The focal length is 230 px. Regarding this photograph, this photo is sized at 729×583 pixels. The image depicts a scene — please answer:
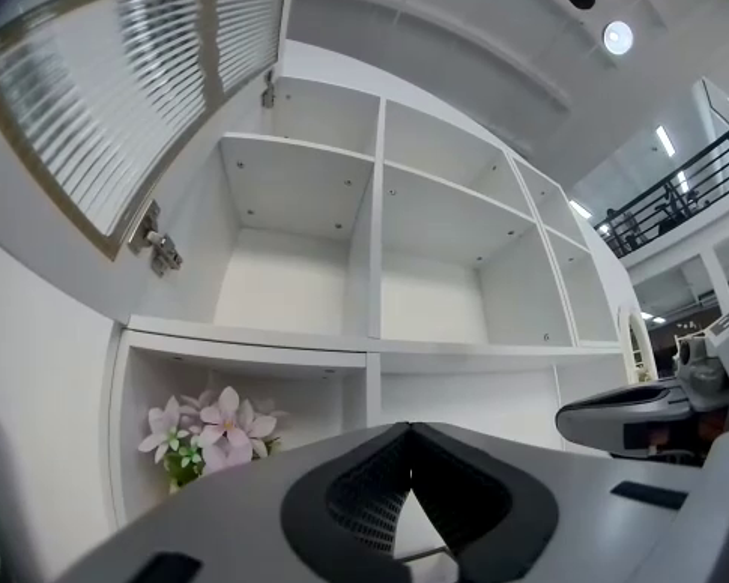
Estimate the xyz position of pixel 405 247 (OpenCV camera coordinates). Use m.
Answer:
(0.103, -0.117, 0.581)

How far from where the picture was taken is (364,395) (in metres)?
0.22

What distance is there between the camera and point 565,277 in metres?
0.57

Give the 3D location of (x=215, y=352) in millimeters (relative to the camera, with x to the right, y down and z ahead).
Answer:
(-143, 54, 199)

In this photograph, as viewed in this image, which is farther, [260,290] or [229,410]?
[260,290]

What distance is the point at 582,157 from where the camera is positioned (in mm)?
2565

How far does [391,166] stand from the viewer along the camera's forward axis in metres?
0.37

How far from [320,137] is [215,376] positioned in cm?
66.2

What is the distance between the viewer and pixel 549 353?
28.7 centimetres

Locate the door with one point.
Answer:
[133,83]

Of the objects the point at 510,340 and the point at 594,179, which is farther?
the point at 594,179

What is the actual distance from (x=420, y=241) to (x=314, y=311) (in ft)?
1.00

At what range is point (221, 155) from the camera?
34.8 centimetres

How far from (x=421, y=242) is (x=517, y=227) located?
0.24 m

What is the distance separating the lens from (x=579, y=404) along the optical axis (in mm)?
114

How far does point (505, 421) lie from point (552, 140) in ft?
14.62

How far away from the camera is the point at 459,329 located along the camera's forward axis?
0.55 metres

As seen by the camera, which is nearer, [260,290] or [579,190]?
[260,290]
